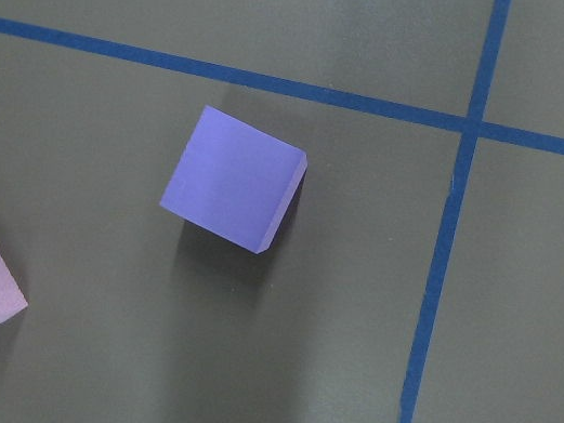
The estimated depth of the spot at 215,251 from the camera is 333 millimetres.
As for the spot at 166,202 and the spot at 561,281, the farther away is the spot at 561,281.
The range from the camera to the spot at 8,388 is 345 millimetres.
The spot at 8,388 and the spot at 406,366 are 270 millimetres apart.
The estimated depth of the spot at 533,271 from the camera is 315 millimetres.
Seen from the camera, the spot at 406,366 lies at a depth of 321 millimetres.
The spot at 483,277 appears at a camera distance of 317 millimetres.
